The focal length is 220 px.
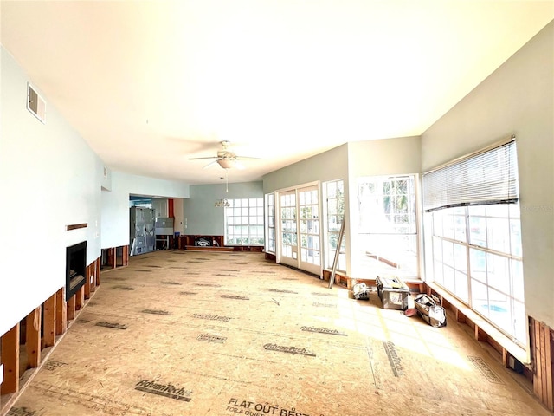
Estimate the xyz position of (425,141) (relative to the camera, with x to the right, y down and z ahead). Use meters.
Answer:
(2.39, -1.07, 3.60)

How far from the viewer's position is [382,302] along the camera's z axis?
345 centimetres

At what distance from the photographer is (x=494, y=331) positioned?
7.30 feet

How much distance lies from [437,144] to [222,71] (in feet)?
10.1

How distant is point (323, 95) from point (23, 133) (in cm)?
266

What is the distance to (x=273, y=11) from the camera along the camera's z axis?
1.35 m

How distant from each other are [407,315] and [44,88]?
486cm

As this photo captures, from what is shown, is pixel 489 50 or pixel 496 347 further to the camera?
pixel 496 347

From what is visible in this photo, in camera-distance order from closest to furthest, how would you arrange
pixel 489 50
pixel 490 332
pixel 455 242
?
pixel 489 50 < pixel 490 332 < pixel 455 242

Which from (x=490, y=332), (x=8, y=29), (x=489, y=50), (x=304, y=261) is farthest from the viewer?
(x=304, y=261)

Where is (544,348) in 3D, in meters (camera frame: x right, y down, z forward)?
(1.99, 1.04, 1.66)

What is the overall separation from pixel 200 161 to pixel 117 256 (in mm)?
4786

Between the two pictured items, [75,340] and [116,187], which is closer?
[75,340]

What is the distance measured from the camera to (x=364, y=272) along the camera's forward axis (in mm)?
4086

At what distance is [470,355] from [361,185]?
2715 mm

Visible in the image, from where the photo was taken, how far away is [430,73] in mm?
2047

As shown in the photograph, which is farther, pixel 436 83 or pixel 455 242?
pixel 455 242

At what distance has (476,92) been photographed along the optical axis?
2.34 meters

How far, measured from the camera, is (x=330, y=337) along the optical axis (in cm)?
259

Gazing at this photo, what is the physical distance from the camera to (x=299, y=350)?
234 cm

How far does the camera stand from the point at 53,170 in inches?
91.7

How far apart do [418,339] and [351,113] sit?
2795mm

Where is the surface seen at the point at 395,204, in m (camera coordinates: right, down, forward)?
(2.10, -0.05, 3.98)
